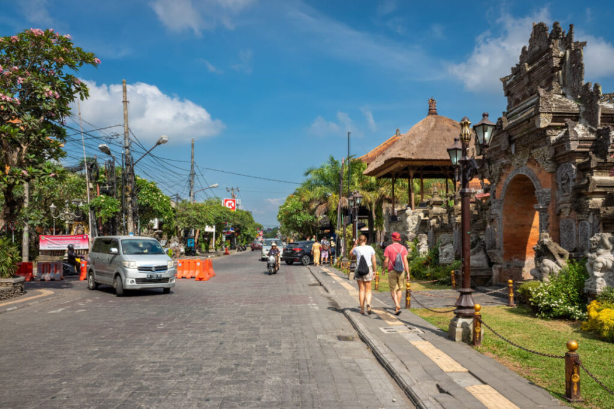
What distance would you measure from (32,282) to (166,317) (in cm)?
1151

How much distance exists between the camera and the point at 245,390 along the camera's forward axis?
5051 millimetres

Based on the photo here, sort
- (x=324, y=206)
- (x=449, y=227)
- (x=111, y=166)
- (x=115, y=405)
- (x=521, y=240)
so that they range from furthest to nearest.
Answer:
(x=324, y=206), (x=111, y=166), (x=449, y=227), (x=521, y=240), (x=115, y=405)

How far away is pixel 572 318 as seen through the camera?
9258 mm

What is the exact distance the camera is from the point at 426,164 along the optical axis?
23906mm

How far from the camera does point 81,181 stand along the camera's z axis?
99.0 ft

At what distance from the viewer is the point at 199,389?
16.6ft

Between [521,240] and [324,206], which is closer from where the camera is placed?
[521,240]

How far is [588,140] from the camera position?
10711mm

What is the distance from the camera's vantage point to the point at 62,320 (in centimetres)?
961

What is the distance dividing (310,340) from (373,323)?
1.90 meters

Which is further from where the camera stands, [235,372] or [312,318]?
[312,318]

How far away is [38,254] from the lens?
2869cm

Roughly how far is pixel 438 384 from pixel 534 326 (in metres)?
4.56

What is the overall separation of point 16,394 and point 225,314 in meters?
5.58

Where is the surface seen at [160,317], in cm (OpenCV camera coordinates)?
(-323, 250, 982)

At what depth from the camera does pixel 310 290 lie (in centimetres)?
1578

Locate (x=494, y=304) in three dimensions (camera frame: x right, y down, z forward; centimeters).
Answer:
(488, 260, 1156)

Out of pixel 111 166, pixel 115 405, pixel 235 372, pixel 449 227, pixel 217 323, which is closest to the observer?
pixel 115 405

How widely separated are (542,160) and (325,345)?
8385mm

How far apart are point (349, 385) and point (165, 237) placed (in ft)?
160

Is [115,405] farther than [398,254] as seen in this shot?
No

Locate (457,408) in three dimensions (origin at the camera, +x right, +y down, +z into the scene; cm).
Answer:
(150, 203, 443)
